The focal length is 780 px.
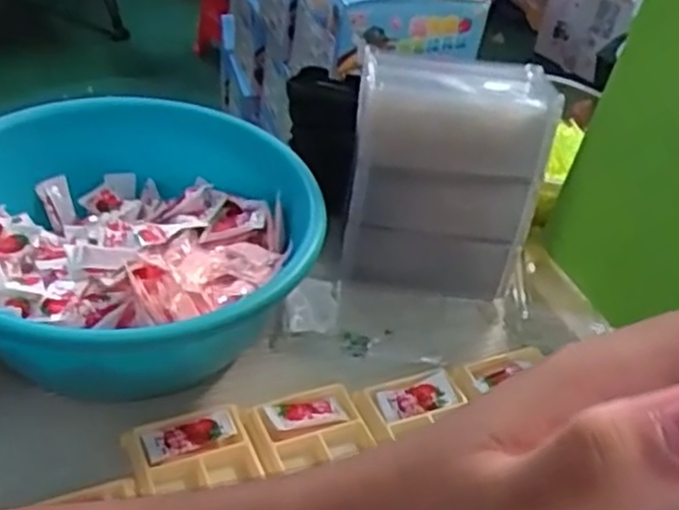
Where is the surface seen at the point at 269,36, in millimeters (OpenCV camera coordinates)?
(-84, -259, 929)

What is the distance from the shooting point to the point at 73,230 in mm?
588

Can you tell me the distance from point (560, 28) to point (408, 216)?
1.39 metres

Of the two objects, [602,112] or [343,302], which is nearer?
[602,112]

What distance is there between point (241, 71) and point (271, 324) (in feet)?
1.89

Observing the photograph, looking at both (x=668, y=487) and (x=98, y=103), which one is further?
(x=98, y=103)

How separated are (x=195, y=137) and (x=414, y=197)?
0.607 feet

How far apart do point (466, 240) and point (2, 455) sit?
1.186 feet

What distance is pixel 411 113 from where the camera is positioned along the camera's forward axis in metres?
0.55

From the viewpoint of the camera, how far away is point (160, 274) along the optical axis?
20.22 inches

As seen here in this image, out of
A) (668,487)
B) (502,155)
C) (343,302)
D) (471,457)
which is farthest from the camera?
(343,302)

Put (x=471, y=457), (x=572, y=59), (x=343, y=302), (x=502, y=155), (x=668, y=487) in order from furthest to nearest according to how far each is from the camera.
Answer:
(x=572, y=59), (x=343, y=302), (x=502, y=155), (x=471, y=457), (x=668, y=487)

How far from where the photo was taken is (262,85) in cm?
105.5

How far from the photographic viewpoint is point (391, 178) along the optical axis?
576mm

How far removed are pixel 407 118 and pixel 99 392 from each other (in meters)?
0.28

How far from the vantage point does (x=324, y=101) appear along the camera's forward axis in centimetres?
65.8

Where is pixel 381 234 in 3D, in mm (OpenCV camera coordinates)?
(33, -16, 608)

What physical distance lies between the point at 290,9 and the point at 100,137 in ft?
0.97

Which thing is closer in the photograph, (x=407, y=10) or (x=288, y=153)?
(x=288, y=153)

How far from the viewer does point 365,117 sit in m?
0.56

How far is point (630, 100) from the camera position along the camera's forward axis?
556 millimetres

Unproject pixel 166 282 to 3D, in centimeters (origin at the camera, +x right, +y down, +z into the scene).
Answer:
(-11.5, 1.8, 51.1)

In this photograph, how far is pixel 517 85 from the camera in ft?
1.94
